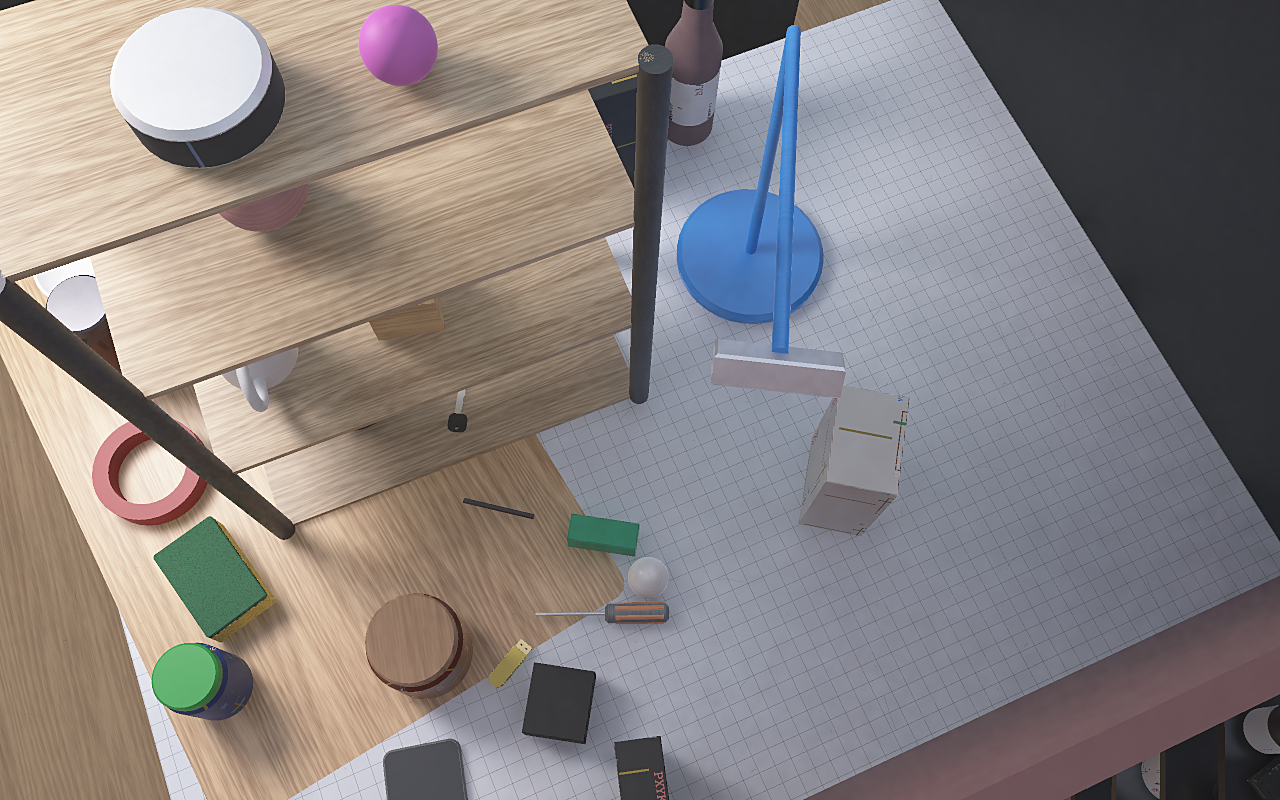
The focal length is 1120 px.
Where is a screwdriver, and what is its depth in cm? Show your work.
Location: (626, 613)
Endpoints: (546, 613), (668, 613)
Span in pixels = 668 - 546 = 122 px
Physical span ≈ 11.8 cm
Distance from the camera = focal length × physical span / span in pixels = 1120 × 11.8 / 122 = 108.3 cm
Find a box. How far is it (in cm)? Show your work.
Location: (559, 703)
Endpoints: (553, 738), (564, 667)
Span in pixels = √((564 - 553)² + (738 - 667)²) = 72 px
Physical span ≈ 6.3 cm
Distance from the camera = focal length × physical span / span in pixels = 1120 × 6.3 / 72 = 98.0 cm
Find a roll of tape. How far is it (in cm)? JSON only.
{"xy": [112, 491], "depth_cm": 110.3}
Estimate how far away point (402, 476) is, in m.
1.132
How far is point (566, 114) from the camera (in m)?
0.847
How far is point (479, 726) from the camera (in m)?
1.058
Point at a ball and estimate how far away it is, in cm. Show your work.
Location: (398, 45)
Endpoints: (359, 45), (437, 45)
Span in pixels = 437 - 359 = 78 px
Physical span ≈ 4.1 cm
Distance from the camera = focal length × physical span / span in pixels = 1120 × 4.1 / 78 = 58.9 cm
